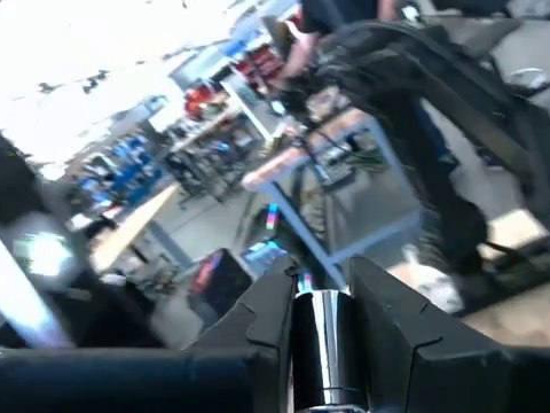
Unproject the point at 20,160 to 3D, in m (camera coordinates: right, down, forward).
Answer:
(-0.121, -0.022, 0.180)

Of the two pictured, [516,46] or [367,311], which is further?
[516,46]

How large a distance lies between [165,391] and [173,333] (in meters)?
3.28

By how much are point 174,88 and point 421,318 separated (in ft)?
18.57

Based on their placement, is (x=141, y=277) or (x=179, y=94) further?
(x=179, y=94)

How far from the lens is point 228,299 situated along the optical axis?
2.49 meters

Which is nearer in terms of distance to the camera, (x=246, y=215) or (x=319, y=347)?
(x=319, y=347)

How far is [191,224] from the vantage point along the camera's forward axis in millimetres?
5175

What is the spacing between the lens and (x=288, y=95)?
1709 mm

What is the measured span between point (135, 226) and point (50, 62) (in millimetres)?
2511

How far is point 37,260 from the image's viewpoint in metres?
0.17

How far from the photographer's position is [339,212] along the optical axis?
2602 mm

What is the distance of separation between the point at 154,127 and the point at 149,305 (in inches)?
101.88

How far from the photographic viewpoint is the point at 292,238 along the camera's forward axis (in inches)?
81.89

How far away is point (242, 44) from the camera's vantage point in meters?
5.11

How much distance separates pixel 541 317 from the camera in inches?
18.03

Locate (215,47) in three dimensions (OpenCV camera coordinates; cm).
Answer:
(-79.9, -216.2, 509.9)
